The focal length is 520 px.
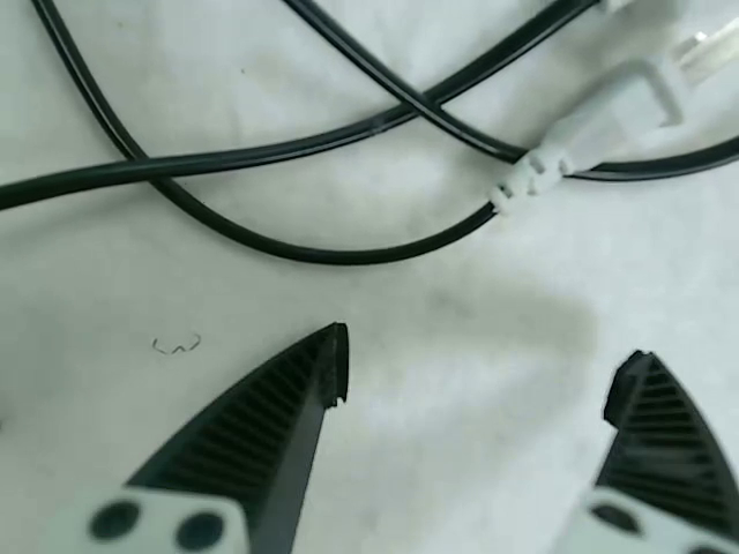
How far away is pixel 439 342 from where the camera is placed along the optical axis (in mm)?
125

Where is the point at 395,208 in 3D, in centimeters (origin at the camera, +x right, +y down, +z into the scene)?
(0.3, -1.6, 11.7)

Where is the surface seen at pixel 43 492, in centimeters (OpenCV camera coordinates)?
(-8.8, 5.6, 13.5)

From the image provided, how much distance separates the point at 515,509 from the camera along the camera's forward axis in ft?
0.445

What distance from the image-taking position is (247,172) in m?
0.116

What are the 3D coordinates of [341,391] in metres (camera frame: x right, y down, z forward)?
(-0.009, 0.026, 0.119)

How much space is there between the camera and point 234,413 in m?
0.094

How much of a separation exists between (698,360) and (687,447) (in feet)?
0.138

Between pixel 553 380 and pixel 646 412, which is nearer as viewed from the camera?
pixel 646 412

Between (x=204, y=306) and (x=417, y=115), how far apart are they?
0.066 metres

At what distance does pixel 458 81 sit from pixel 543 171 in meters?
0.026

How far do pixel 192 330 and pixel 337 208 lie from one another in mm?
46

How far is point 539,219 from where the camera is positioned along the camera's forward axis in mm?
119

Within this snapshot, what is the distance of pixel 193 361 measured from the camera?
12.6cm

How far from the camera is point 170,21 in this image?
0.110 meters

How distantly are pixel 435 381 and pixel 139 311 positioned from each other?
7.3cm

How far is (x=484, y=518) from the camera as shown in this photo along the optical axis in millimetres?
136

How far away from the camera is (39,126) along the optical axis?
11.5cm

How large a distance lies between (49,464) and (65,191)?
78 millimetres
